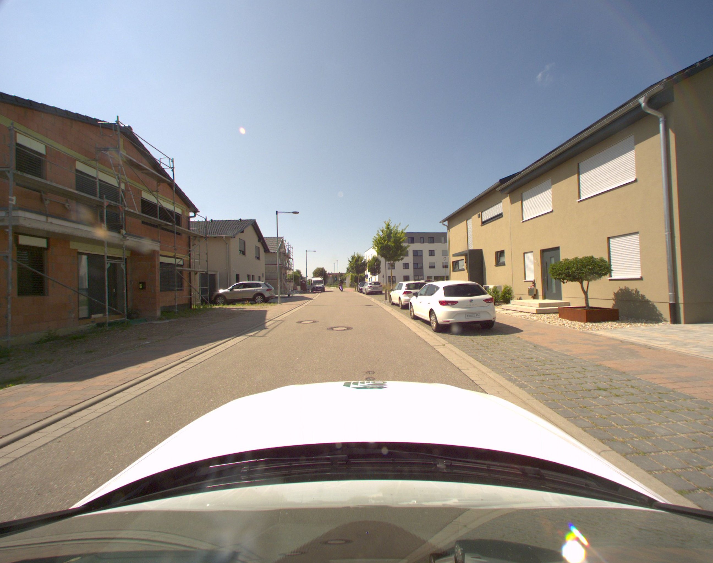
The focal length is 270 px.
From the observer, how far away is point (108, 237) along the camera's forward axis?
8990mm

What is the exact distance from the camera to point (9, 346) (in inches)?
276

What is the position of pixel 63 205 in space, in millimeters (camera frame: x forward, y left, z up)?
(8553, 9540, 2346)

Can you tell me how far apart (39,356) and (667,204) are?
52.6 ft

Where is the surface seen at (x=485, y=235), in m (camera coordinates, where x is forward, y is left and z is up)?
(16.48, -7.64, 2.69)

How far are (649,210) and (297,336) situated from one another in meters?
10.6

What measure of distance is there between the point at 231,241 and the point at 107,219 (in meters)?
11.4

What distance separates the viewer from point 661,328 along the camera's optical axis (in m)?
6.46

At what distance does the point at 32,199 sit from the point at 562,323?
15849 mm

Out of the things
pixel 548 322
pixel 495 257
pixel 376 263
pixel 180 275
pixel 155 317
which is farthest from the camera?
pixel 376 263

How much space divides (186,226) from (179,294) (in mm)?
3891

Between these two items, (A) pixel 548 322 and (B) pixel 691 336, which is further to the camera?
(A) pixel 548 322

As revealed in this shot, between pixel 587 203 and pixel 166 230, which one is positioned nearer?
pixel 587 203

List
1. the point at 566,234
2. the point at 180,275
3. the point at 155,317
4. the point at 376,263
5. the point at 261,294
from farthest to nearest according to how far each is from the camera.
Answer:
the point at 376,263 → the point at 261,294 → the point at 180,275 → the point at 155,317 → the point at 566,234

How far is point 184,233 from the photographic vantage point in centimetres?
1451

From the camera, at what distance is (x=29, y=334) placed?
7472 millimetres

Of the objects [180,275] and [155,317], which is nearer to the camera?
[155,317]

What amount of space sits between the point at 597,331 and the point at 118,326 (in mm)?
14378

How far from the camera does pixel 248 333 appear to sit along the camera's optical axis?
318 inches

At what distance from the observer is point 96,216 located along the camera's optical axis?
9.76m

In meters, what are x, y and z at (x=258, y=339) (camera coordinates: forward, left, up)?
(7.32, 2.83, -1.61)

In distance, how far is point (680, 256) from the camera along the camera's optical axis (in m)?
6.92

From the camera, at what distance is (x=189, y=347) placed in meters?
6.16
